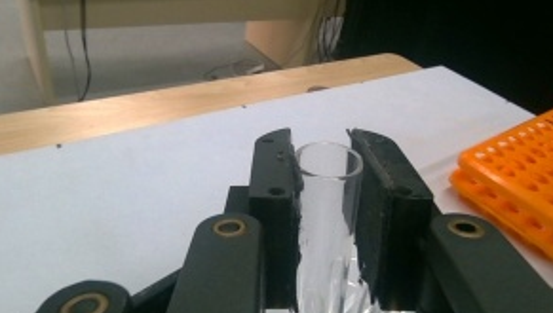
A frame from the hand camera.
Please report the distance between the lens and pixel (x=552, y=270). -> 34.5 cm
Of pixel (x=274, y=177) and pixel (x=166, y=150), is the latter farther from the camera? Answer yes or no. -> yes
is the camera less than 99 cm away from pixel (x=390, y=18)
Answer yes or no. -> no
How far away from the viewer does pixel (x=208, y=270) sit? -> 6.4 cm
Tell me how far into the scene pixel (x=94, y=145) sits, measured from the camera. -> 38.5 cm
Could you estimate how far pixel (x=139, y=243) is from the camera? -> 30.2 cm
